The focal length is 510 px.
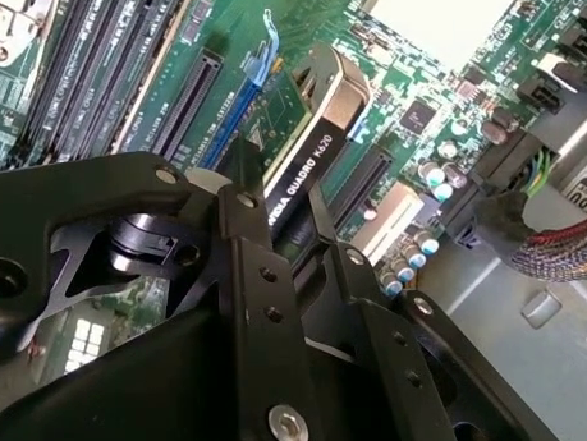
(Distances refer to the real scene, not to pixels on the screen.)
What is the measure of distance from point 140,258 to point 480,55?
0.533ft

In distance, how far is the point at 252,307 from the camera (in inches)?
3.24

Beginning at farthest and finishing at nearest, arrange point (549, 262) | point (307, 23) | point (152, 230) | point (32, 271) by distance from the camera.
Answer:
point (307, 23) > point (549, 262) > point (152, 230) > point (32, 271)

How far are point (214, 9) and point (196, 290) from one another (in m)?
0.117

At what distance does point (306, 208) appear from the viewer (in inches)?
5.57

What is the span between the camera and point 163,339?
0.248 ft

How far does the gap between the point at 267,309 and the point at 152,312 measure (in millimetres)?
171

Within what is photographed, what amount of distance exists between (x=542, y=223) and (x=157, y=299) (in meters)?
0.170

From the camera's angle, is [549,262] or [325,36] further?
[325,36]

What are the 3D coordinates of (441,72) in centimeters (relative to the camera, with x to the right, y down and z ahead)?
(5.8, -5.9, 20.4)

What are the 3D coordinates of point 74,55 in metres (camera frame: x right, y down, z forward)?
(-0.079, -0.060, 0.175)

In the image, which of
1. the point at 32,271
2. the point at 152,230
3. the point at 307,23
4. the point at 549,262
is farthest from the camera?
the point at 307,23

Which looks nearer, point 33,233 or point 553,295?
point 33,233

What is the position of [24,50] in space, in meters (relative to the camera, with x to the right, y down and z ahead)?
(-0.096, -0.061, 0.171)

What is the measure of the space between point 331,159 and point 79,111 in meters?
0.105

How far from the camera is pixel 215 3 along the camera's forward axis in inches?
6.90

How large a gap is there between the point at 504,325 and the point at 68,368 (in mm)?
176

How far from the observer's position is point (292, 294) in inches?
3.61

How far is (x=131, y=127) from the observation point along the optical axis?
7.58 inches

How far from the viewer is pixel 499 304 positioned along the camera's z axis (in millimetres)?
215

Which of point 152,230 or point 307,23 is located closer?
point 152,230

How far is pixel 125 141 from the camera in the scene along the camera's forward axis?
0.195 meters

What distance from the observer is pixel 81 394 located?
60 millimetres
